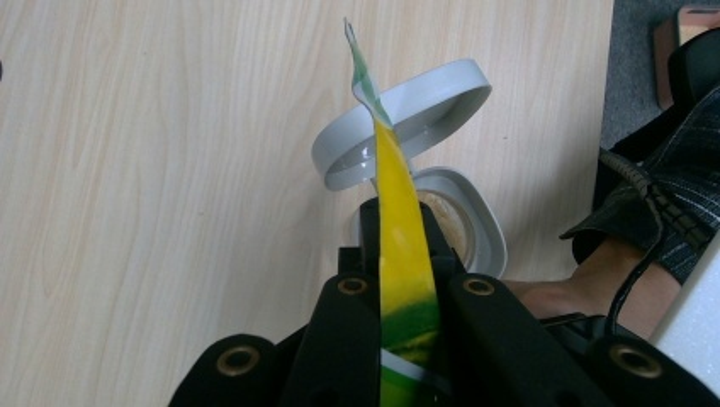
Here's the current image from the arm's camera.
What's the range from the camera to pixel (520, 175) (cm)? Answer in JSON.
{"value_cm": 30.6}
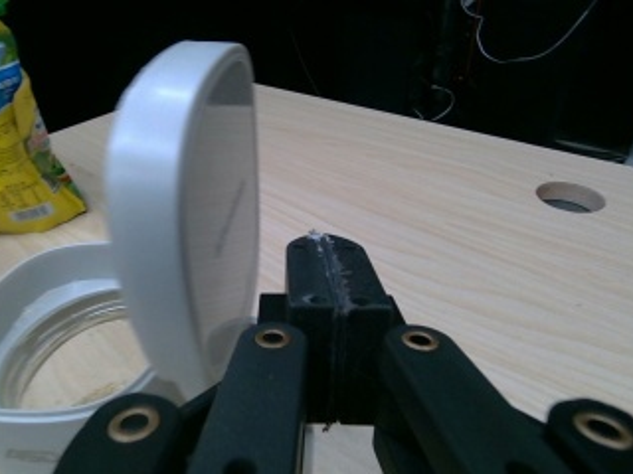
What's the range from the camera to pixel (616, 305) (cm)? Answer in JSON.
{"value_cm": 27.1}
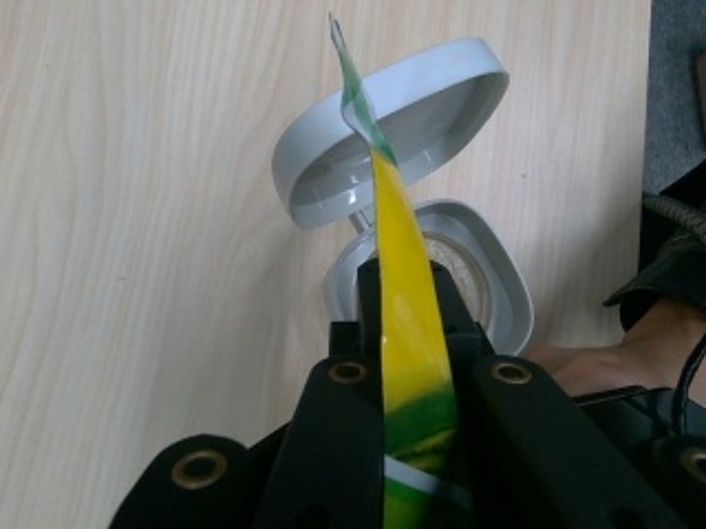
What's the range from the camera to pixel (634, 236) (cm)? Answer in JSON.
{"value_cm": 31.2}
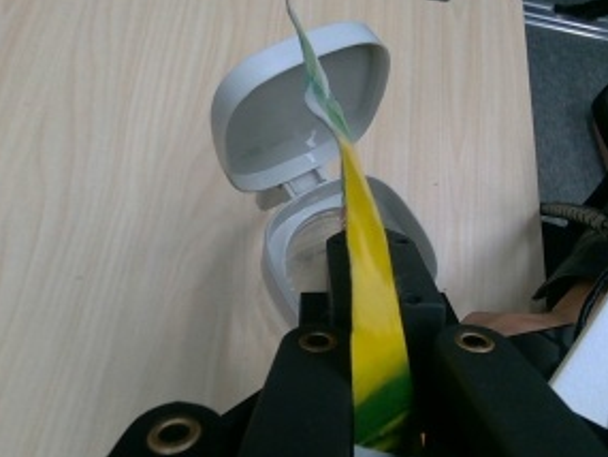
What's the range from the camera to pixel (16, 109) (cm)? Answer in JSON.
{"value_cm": 34.0}
